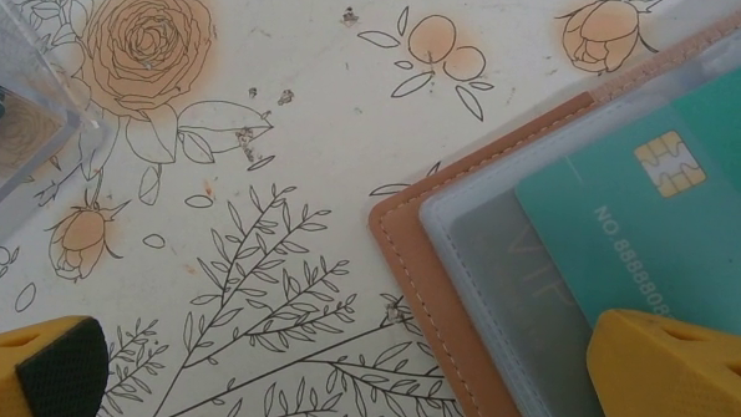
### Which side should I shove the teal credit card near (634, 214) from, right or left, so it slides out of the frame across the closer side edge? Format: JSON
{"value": "left"}

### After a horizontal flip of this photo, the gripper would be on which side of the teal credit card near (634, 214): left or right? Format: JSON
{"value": "right"}

